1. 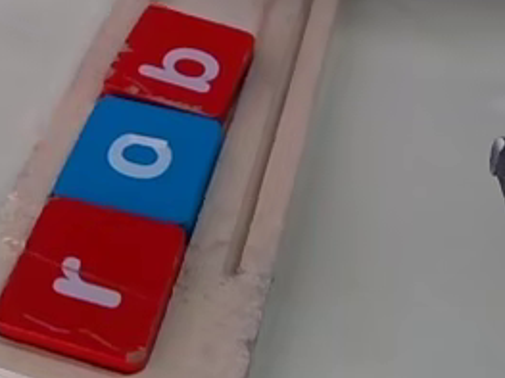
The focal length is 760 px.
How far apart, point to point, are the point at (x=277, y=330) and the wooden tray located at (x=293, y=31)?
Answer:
88 mm
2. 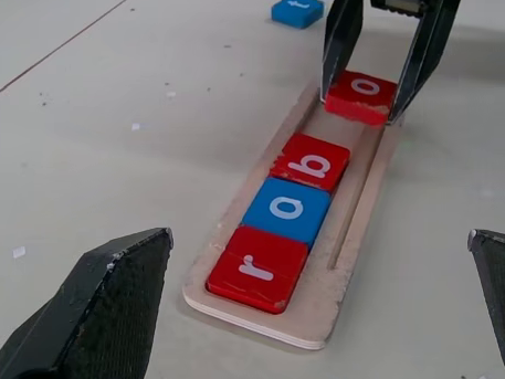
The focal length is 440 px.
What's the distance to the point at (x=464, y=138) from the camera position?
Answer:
230 mm
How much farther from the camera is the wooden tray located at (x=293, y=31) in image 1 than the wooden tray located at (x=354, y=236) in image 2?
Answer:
28 mm
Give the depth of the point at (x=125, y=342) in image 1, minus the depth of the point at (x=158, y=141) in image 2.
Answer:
-95 mm
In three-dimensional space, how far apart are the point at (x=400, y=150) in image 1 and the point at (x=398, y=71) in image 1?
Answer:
28 mm
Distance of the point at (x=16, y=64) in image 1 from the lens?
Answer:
198 mm
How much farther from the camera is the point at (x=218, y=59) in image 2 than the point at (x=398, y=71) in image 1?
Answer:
90 mm
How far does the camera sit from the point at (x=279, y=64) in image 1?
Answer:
201 mm
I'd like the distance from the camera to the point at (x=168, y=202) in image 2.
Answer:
207 mm
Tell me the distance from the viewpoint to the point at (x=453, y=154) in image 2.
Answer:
221 mm
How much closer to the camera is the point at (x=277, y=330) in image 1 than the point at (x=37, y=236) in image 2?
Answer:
35 mm
